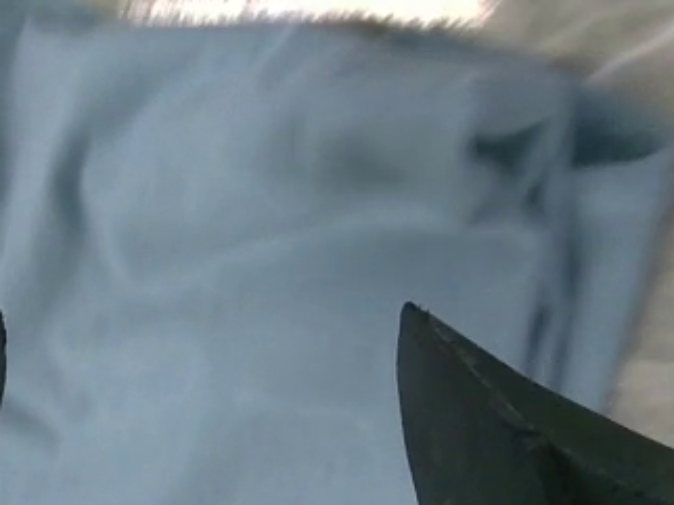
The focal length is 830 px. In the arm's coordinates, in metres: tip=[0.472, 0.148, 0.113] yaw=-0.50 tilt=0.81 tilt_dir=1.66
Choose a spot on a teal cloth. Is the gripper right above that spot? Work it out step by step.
Teal cloth: pixel (201, 216)
Spot straight below the gripper: (379, 225)
Error right in the picture ≈ -0.055 m
Error up in the picture ≈ -0.002 m
Picture right, in the arm's axes = (cos(yaw), sin(yaw)) = (cos(-0.50), sin(-0.50)) = (0.878, -0.479)
Picture up, in the arm's axes = (-sin(yaw), cos(yaw)) = (0.479, 0.878)
Move = error right × picture right + error up × picture up = -0.055 × (0.878, -0.479) + (-0.002) × (0.479, 0.878) = (-0.049, 0.025) m
Target = tip + move = (0.472, 0.148) + (-0.049, 0.025) = (0.423, 0.173) m
Distance to move = √((-0.049)² + 0.025²) = 0.055 m
Lined up (within 0.02 m)? 0.055 ≥ 0.02, so no
